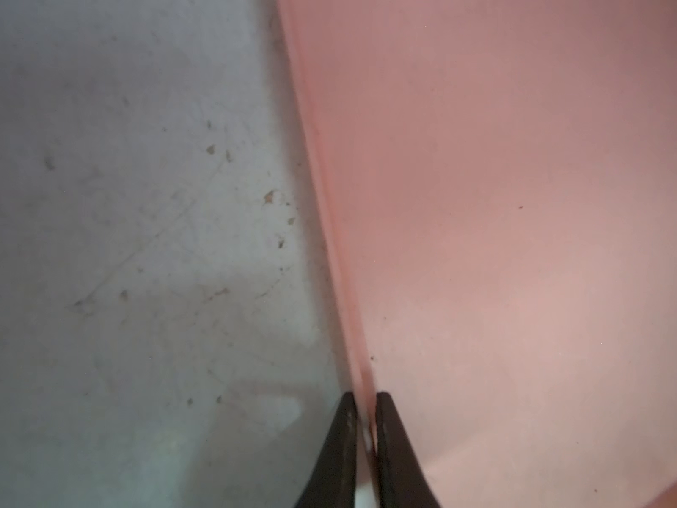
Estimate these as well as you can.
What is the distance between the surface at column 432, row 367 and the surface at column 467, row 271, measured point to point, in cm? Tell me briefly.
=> Roughly 3.6 cm.
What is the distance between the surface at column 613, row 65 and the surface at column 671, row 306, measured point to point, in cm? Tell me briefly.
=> Roughly 11.2 cm.
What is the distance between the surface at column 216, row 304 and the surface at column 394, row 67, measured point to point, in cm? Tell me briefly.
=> Roughly 9.2 cm.
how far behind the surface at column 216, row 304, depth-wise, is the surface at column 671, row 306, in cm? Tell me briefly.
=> About 3.9 cm further away.
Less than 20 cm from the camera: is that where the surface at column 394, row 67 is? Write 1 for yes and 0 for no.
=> 1
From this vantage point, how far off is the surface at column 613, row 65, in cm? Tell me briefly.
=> 11.4 cm or so.
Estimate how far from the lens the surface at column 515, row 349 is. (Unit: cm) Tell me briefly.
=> About 10.8 cm from the camera.
